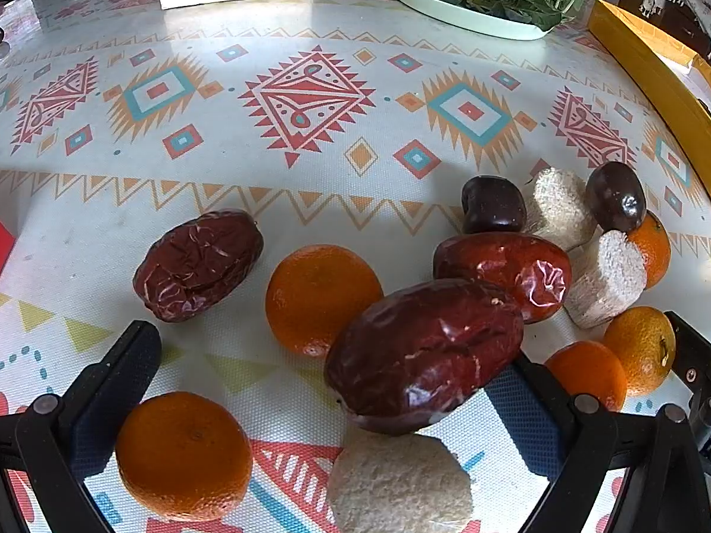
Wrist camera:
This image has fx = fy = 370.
### Looking at the big wrinkled red date at (x=203, y=258), how wide is it?
[1] 1.4 centimeters [2] 5.0 centimeters [3] 2.6 centimeters
[3] 2.6 centimeters

### Now determine: the small orange at (x=184, y=454) or the big wrinkled red date at (x=203, y=258), which is farther from the camera?
[1] the big wrinkled red date [2] the small orange
[1] the big wrinkled red date

